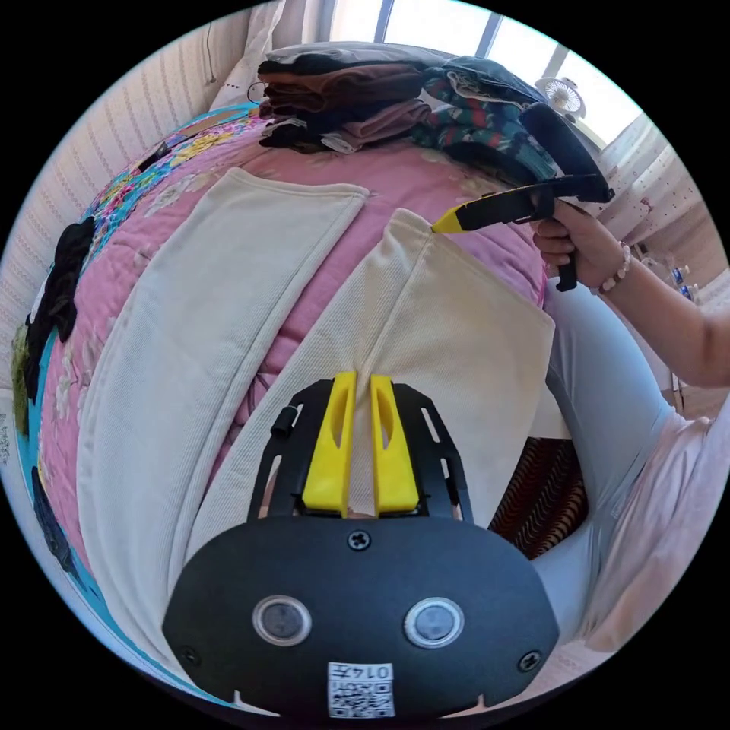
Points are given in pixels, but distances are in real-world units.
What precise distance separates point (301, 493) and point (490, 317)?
0.233 metres

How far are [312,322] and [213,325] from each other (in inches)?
4.38

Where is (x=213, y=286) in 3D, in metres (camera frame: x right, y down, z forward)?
(-0.183, -0.103, 0.202)

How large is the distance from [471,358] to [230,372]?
22.0 centimetres

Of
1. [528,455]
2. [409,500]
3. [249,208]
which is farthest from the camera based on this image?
[528,455]

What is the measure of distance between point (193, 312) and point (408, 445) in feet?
0.867

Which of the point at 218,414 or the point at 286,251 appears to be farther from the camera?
the point at 286,251

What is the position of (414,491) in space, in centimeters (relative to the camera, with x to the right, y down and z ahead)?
(1.5, 3.9, 6.4)

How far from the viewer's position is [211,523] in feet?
0.413

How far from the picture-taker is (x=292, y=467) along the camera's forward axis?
6.9cm

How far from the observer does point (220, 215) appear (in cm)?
22.3

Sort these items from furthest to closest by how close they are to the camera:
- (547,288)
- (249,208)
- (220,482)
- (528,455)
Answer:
1. (528,455)
2. (547,288)
3. (249,208)
4. (220,482)

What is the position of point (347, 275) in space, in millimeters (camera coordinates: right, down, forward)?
(-20, -101, 208)

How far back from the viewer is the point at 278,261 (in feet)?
0.688

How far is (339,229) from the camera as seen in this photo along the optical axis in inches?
8.68

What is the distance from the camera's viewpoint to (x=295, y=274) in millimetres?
203

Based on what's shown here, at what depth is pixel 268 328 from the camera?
18.0 centimetres

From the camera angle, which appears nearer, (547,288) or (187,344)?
(187,344)

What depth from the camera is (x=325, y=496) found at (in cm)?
6.2

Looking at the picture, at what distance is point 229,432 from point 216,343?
8.9 cm

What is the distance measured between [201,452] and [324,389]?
0.140 meters

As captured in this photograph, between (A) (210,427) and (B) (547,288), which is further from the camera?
(B) (547,288)

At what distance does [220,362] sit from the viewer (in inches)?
6.72
